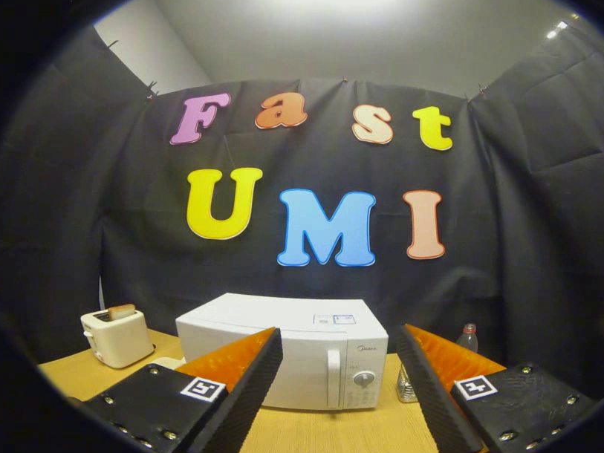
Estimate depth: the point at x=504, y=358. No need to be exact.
From where the picture was taken, the point at x=504, y=358 is about 49 cm away.
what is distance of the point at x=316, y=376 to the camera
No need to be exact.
The point at x=316, y=376 sits 34 cm from the camera.
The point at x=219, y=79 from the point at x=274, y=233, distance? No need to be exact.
Going straight from the point at x=219, y=79 to the point at x=274, y=233 covers 214 cm.
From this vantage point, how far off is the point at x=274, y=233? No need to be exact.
The z-distance from the camera to the point at x=274, y=233 is 86 cm.
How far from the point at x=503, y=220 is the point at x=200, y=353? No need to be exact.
Measured in 3D, the distance from the point at x=200, y=353 to the point at x=503, y=220 is 98 cm.
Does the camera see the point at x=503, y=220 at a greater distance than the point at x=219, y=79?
no
